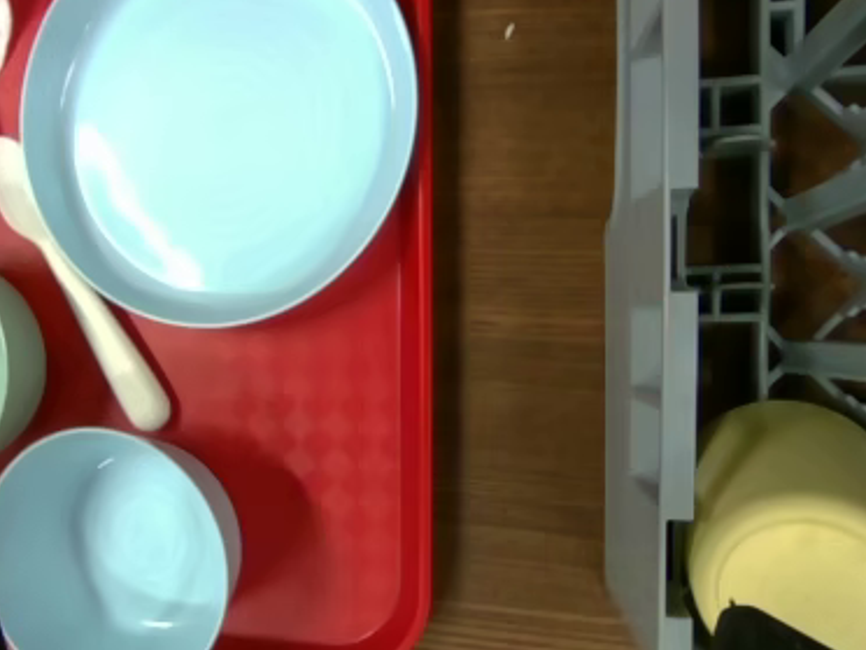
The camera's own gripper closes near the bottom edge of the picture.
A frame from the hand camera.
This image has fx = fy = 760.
How far across, left or right, is the yellow cup @ (806,550) from the jaws? (Unit: cm) No need to be exact. Write numbers in words.
right by twelve centimetres
What's the approach distance from the fingertips to the yellow cup @ (806,550)? (Unit: cm) No need to be exact. Write numbers in words.
nine centimetres
